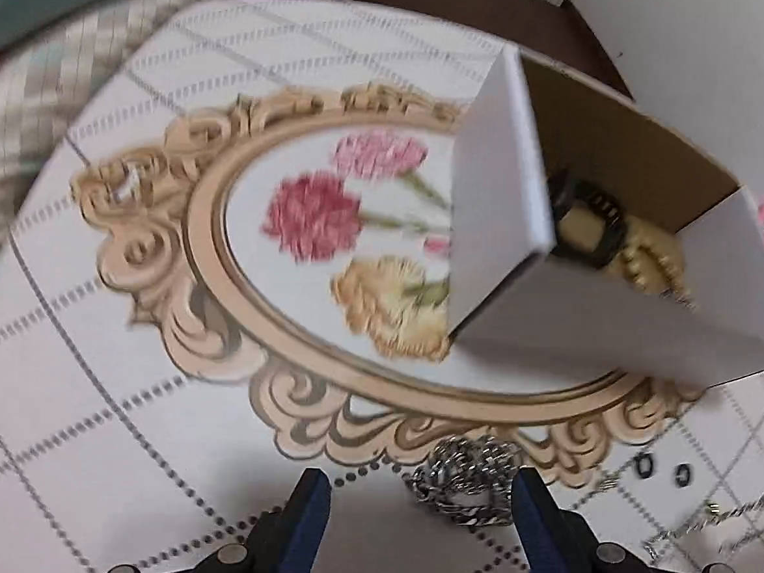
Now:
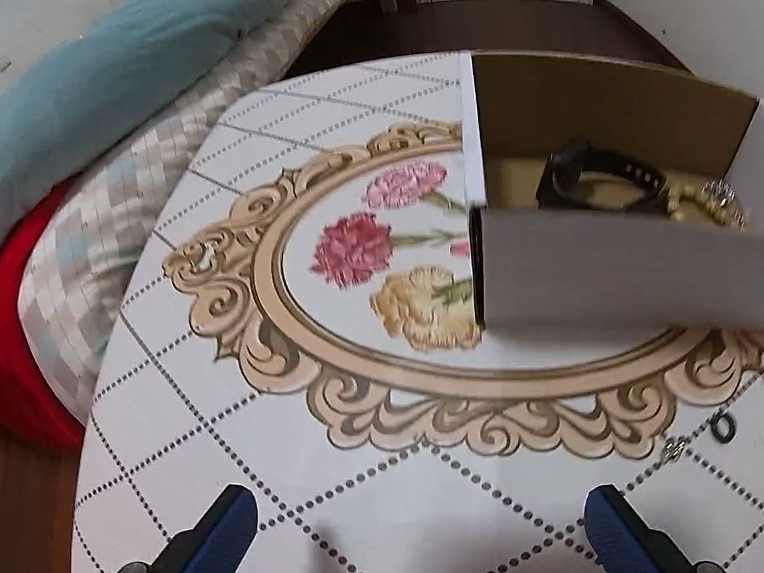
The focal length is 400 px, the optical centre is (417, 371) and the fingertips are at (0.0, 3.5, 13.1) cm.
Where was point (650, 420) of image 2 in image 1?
[589, 453]
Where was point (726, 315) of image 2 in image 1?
[665, 371]
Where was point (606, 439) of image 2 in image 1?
[552, 468]
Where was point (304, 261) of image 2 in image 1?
[253, 217]
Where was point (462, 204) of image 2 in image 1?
[444, 200]
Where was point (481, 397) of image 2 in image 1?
[445, 415]
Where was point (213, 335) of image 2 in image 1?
[129, 291]
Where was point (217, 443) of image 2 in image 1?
[131, 435]
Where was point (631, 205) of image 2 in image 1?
[599, 244]
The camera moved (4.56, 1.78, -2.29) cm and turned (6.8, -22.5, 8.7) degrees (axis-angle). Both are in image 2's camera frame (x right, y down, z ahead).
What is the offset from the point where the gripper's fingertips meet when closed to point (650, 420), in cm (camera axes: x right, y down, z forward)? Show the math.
Match in image 1: (589, 453)
Lens distortion: noticeable, but triangulation still works here
Corrected for the turn = (589, 453) rotated by (-6.8, 22.5, -8.7) degrees = (861, 488)
Parallax in x = 861 - 650 = 211 px
Pixels from centre = 861 - 417 = 444 px
Depth = (focal length * move right - pixels from centre * move ahead) / parallax = (400 * 4.56 - 444 * (-2.29)) / 211 = (1824 - (-1016.76)) / 211 = 2840.76 / 211 = 13.5 cm
Right of the camera ≈ 9.0 cm
Down from the camera ≈ 1.9 cm
From the fingertips = (right, down, depth) - fingertips = (9.0, 1.9, 13.5) - (0.0, 3.5, 13.1) = (9.0, -1.6, 0.4) cm
Is that point where the fingertips would close? no
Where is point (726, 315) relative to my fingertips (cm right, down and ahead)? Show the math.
Match in image 1: (665, 371)
Lens distortion: too large to triangulate
Depth ≈ 13.6 cm
Right of the camera ≈ 13.6 cm
Down from the camera ≈ -2.4 cm
From the fingertips = (right, down, depth) - fingertips = (13.6, -2.4, 13.6) - (0.0, 3.5, 13.1) = (13.6, -5.9, 0.5) cm
Is that point where the fingertips would close? no
